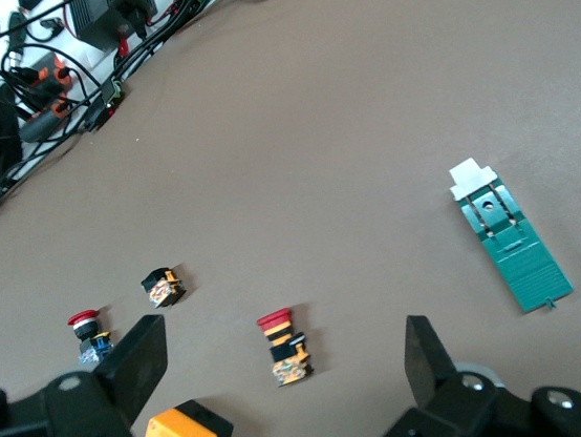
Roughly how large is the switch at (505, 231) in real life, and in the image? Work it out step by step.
Actual size ≈ 14.1 cm
Opposite edges: (462, 161), (553, 307)
Size in pixels = sqrt((553 - 462)^2 + (307 - 161)^2) = 172 px
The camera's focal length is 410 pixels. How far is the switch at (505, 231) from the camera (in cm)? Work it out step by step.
Depth = focal length * actual size / size in pixels = 410 * 14.1 / 172 = 33.6 cm
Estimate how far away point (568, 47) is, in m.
0.372
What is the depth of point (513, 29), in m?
0.394
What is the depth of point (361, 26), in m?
0.465
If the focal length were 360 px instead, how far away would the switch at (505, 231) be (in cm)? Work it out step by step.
Depth = focal length * actual size / size in pixels = 360 * 14.1 / 172 = 29.5 cm
